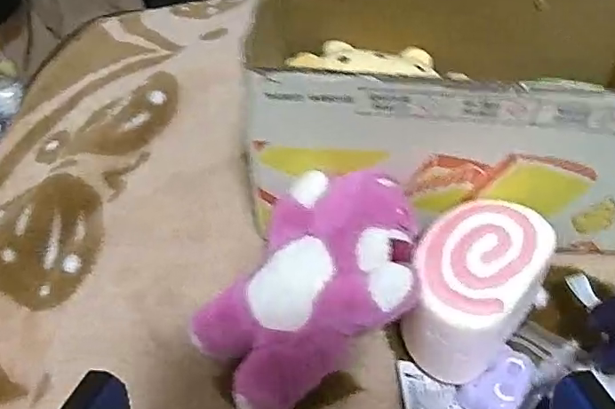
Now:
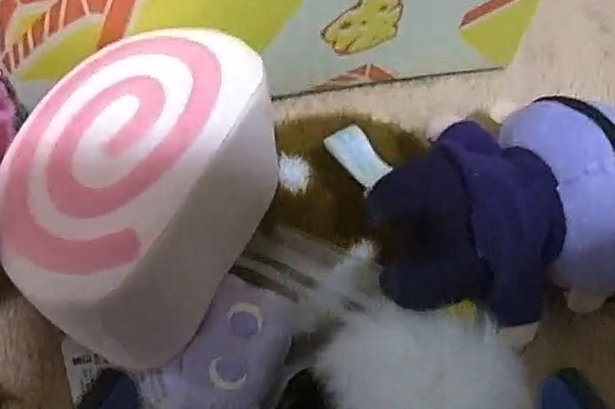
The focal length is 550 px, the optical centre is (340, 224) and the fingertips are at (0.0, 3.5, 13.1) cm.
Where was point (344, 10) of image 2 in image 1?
[587, 207]
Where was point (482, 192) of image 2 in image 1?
out of view
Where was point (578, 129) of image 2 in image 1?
out of view
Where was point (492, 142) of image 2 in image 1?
out of view
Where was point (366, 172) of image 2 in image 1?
[588, 300]
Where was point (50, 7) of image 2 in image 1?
[450, 172]
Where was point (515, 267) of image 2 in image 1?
out of view
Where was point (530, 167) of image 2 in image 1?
out of view
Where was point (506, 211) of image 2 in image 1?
out of view
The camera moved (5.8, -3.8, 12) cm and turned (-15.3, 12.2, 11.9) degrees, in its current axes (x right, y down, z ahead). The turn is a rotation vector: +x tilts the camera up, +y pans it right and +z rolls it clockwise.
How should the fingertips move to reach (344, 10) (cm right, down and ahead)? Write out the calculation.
In image 1: (587, 207)
Lens distortion: too large to triangulate
Depth ~ 14.9 cm
Right of the camera ~ 0.1 cm
Down from the camera ~ -6.2 cm
From the fingertips = (right, down, depth) - fingertips = (0.1, -6.2, 14.9) - (0.0, 3.5, 13.1) = (0.1, -9.7, 1.8) cm
Between the fingers? no
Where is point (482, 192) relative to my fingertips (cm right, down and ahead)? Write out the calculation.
In image 1: out of view, so can't triangulate
Depth ~ 13.1 cm
Right of the camera = (x - centre x) * depth / focal length = (482 - 340) * 13.1 / 550 = 3.4 cm
Down from the camera = (y - centre y) * depth / focal length = (192 - 224) * 13.1 / 550 = -0.8 cm
From the fingertips = (right, down, depth) - fingertips = (3.4, -0.8, 13.1) - (0.0, 3.5, 13.1) = (3.4, -4.3, 0.0) cm
Between the fingers? no
